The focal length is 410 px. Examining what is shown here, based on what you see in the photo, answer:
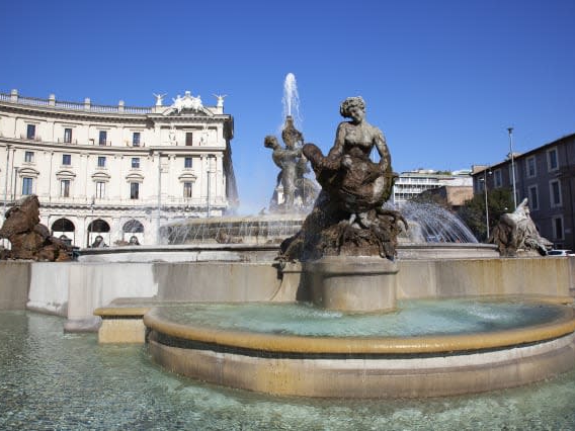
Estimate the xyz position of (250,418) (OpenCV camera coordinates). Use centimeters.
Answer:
(-23, 128, 259)

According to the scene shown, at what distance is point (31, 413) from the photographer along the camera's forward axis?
2760 mm

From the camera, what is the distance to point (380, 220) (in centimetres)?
508

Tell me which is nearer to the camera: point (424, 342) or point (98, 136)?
point (424, 342)

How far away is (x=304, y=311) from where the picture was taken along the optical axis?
4.54 meters

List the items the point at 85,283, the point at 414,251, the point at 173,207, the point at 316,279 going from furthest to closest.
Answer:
the point at 173,207, the point at 414,251, the point at 85,283, the point at 316,279

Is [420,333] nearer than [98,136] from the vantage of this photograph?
Yes

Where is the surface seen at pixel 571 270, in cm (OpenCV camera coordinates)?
(497, 97, 708)

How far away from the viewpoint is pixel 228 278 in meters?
5.51

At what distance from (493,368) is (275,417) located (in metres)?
1.59

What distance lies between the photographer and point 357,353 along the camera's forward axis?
9.19 feet

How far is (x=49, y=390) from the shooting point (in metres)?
3.21

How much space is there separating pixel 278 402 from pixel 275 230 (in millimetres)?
6265

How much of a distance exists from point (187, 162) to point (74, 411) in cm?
6161

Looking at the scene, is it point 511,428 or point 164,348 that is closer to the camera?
point 511,428

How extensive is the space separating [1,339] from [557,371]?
5.96 m

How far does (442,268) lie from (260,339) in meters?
3.61

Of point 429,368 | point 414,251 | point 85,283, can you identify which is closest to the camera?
point 429,368

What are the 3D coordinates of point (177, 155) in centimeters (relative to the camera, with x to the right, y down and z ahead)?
(-1641, -901, 6202)

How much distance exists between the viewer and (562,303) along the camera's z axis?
5053 mm

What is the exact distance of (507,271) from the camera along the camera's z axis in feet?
19.5

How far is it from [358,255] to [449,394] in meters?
1.92

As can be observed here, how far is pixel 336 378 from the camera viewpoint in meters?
2.84
